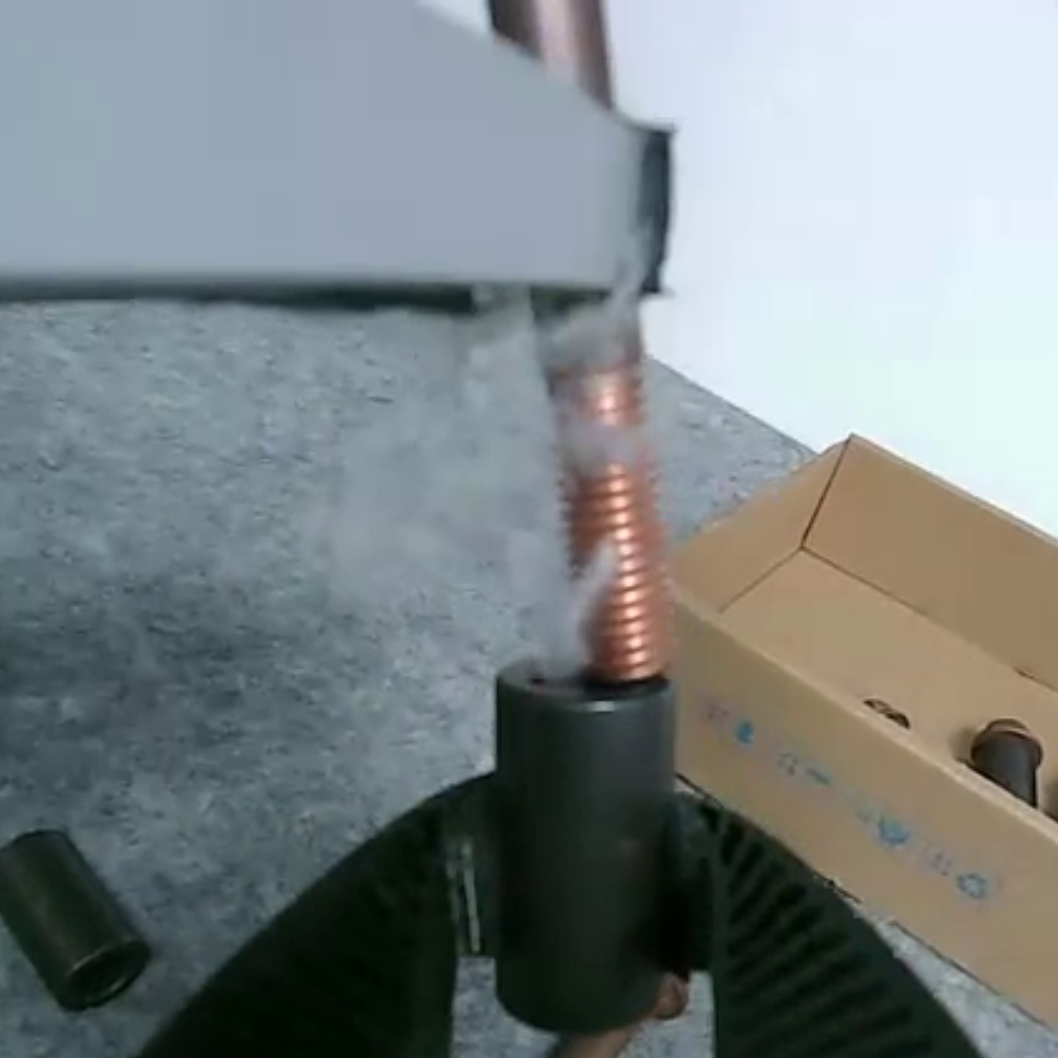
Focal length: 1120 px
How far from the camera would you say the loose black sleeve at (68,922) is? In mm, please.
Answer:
Approx. 213 millimetres
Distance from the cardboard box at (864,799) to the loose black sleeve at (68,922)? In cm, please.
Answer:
Approx. 17.6 centimetres
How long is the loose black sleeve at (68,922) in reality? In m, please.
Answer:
Approx. 0.037 metres
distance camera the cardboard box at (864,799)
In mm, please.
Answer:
Approx. 278 millimetres
